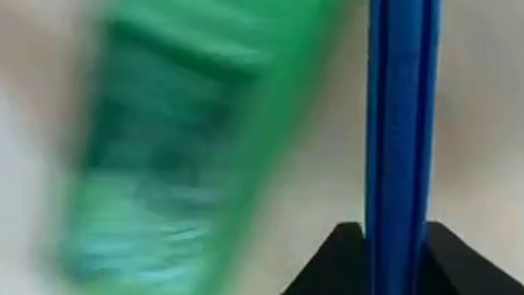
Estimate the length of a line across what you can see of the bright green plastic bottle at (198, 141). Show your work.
True size ≈ 3.0 cm
Edges: (87, 120), (277, 156)
Size in pixels = sqrt((277 - 87)^2 + (156 - 120)^2) = 193 px
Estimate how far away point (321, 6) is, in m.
0.087
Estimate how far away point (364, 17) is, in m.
0.105
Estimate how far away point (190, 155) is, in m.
0.092
